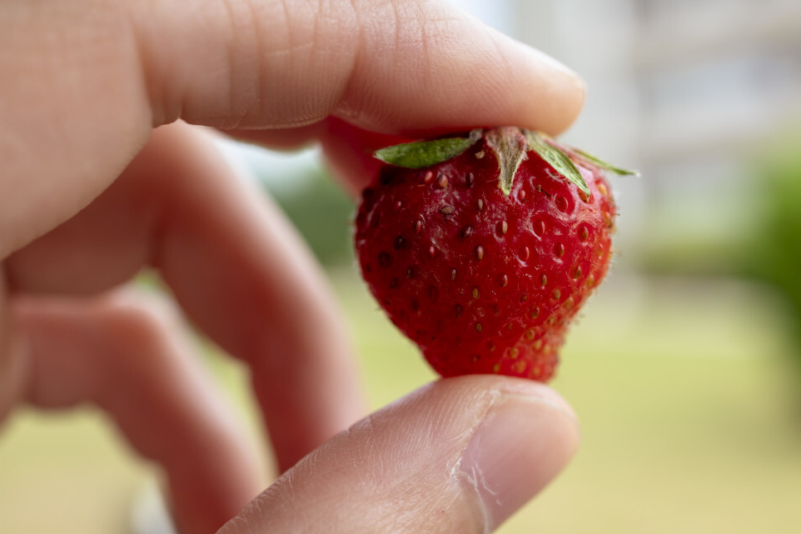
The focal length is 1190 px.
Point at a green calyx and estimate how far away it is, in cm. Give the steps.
Pixel: (502, 151)
Opposite edges: (376, 151), (637, 172)
Size in pixels = sqrt((637 - 376)^2 + (172 - 151)^2) = 262 px
Actual size ≈ 2.8 cm
Distance = focal length * actual size / size in pixels = 1190 * 2.8 / 262 = 12.7 cm
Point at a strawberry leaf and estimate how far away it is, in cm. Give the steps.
Pixel: (425, 152)
Opposite edges: (376, 158), (479, 137)
Size in pixels = sqrt((479 - 376)^2 + (158 - 137)^2) = 105 px
Actual size ≈ 1.1 cm
Distance = focal length * actual size / size in pixels = 1190 * 1.1 / 105 = 12.5 cm
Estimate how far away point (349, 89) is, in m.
0.124
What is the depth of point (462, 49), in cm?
12.5
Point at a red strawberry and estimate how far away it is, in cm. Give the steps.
Pixel: (485, 247)
Opposite edges: (372, 293), (629, 172)
Size in pixels = sqrt((629 - 372)^2 + (293 - 172)^2) = 284 px
Actual size ≈ 3.0 cm
Distance = focal length * actual size / size in pixels = 1190 * 3.0 / 284 = 12.6 cm
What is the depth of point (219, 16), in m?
0.110
